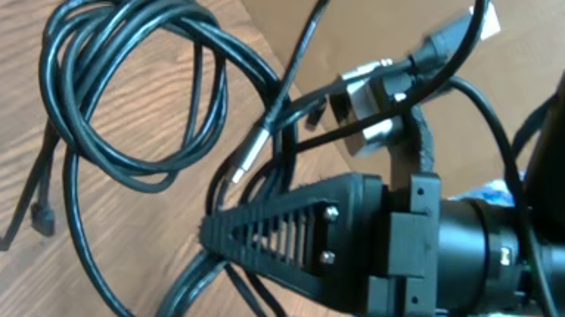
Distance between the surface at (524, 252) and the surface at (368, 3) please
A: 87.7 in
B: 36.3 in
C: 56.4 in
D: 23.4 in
D
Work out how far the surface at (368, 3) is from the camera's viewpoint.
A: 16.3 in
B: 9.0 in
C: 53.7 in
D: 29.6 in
D
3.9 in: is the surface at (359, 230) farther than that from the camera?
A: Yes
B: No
A
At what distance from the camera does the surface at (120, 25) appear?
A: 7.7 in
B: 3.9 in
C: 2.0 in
A
